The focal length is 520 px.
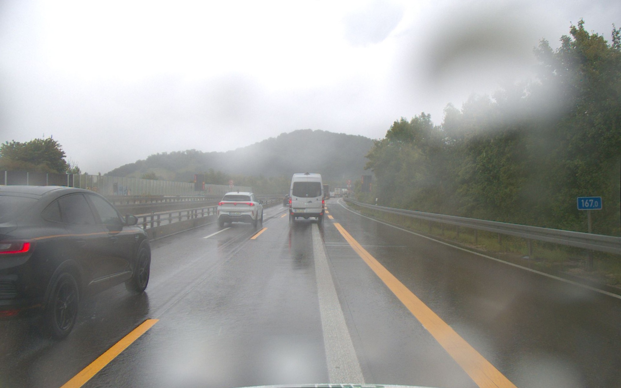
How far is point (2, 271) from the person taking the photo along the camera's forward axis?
4.42 meters

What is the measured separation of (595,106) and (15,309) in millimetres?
17387

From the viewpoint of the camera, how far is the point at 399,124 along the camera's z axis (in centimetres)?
5976

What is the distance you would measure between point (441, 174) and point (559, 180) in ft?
54.9

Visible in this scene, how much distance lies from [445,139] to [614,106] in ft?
60.0

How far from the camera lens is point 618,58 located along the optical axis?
16.1m

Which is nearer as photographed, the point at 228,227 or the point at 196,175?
the point at 228,227

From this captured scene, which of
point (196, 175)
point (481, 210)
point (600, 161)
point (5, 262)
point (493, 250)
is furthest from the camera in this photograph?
point (196, 175)

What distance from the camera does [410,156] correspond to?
4846cm

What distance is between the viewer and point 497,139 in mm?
24779

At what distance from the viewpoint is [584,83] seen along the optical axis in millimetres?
16404

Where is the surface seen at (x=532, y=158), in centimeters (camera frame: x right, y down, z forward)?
(846, -121, 2033)

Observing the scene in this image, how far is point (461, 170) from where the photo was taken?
30.7 metres

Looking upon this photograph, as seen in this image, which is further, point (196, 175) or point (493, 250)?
point (196, 175)

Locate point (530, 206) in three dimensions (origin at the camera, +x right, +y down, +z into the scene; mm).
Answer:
(9043, 607, 21933)

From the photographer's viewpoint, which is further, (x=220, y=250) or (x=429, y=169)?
(x=429, y=169)

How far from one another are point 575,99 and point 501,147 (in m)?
6.30

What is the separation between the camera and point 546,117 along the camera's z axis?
63.5 ft

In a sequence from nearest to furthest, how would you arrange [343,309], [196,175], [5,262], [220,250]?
1. [5,262]
2. [343,309]
3. [220,250]
4. [196,175]

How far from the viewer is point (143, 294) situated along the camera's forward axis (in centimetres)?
785

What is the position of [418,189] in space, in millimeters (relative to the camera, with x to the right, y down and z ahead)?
(8552, -115, 43339)

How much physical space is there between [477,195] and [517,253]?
44.5 feet

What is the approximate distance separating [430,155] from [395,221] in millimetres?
8722
